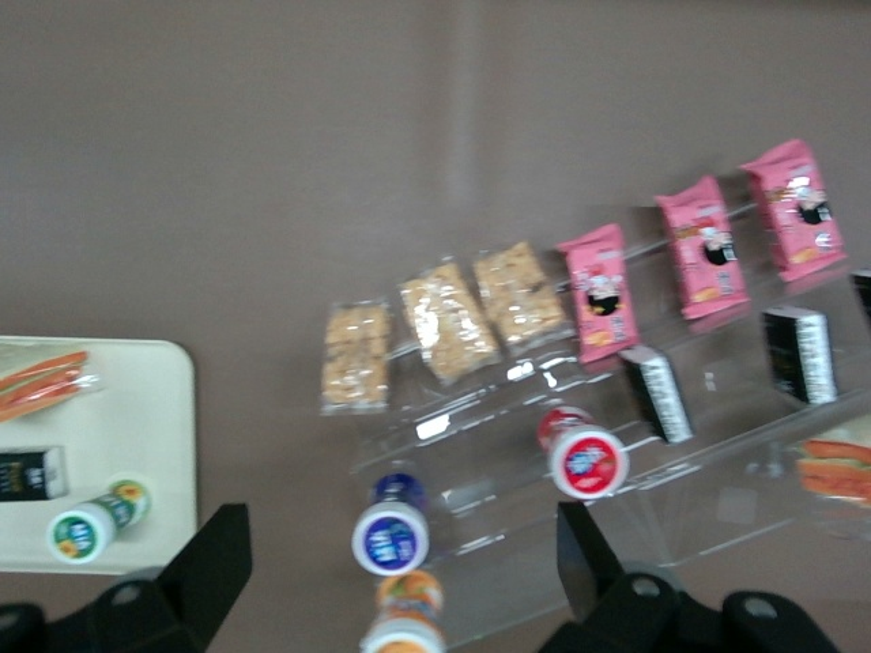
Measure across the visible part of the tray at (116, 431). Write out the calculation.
Actual span ≈ 26.8 cm
Edge pixels: (98, 339), (98, 573)
Apparent span = 573 − 339 = 234 px
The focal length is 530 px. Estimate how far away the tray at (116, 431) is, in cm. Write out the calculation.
Distance = focal length × actual span ÷ apparent span = 530 × 26.8 ÷ 234 = 60.7 cm
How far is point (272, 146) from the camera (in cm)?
54.5
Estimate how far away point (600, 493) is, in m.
0.399
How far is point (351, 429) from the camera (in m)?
0.571
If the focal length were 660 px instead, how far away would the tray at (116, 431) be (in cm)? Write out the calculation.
Distance = focal length × actual span ÷ apparent span = 660 × 26.8 ÷ 234 = 75.6 cm
